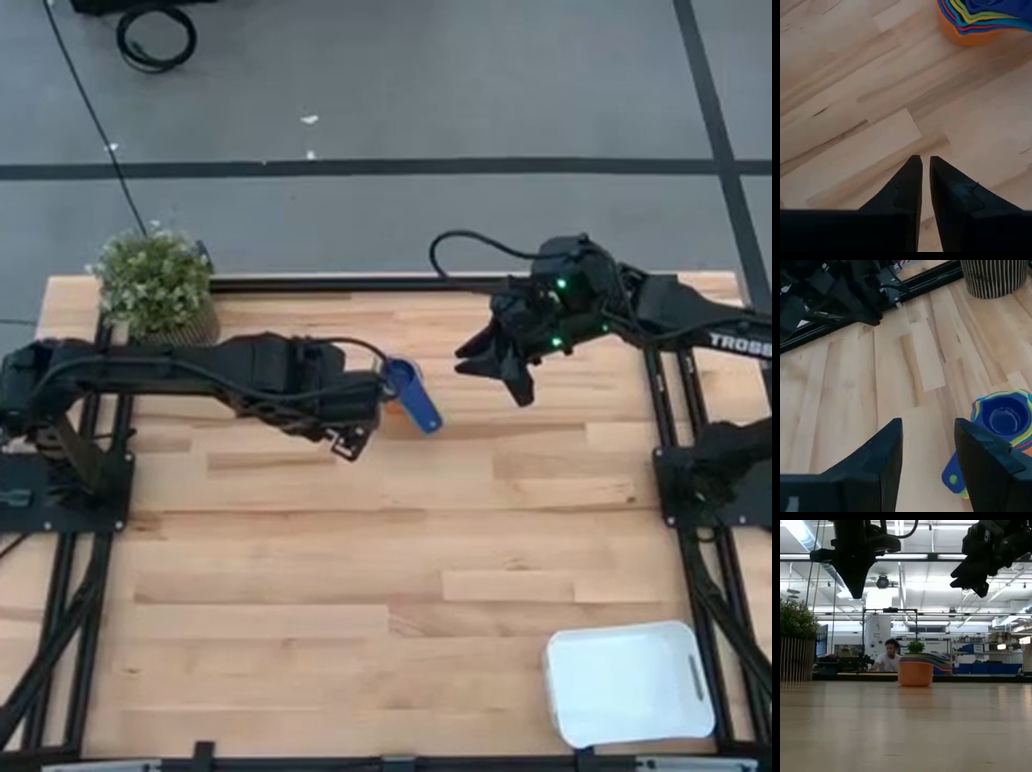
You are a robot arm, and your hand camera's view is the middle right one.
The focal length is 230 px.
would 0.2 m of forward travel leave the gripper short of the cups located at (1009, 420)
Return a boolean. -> False
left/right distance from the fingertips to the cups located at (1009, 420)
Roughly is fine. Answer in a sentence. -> Centering the tool tip on the cups located at (1009, 420) calls for a sideways translation of 0.11 m to the right.
